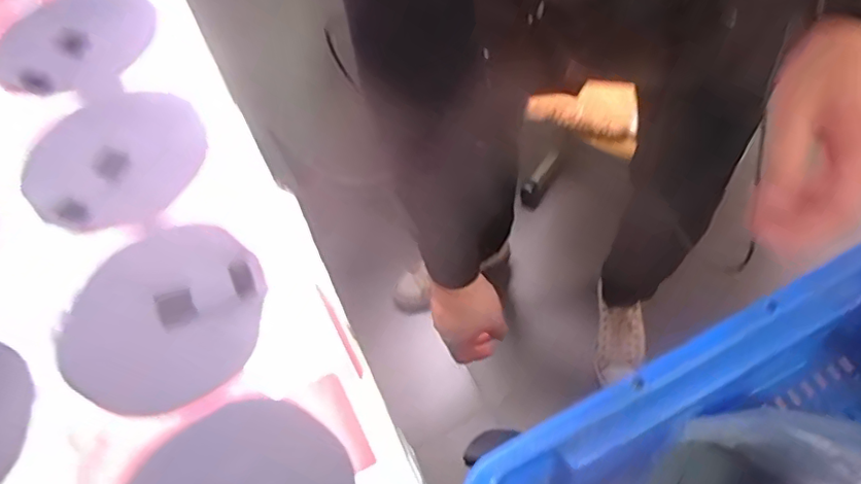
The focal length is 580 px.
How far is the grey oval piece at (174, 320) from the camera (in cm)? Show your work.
Edges: (61, 323), (260, 323)
True span ≈ 14.4 cm
Span in pixels = 260 - 61 = 199 px
Distance from the camera = focal length * true span / span in pixels = 580 * 14.4 / 199 = 42.0 cm
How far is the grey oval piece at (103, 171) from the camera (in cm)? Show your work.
Edges: (25, 162), (203, 162)
True span ≈ 14.5 cm
Span in pixels = 203 - 25 = 178 px
Distance from the camera = focal length * true span / span in pixels = 580 * 14.5 / 178 = 47.2 cm
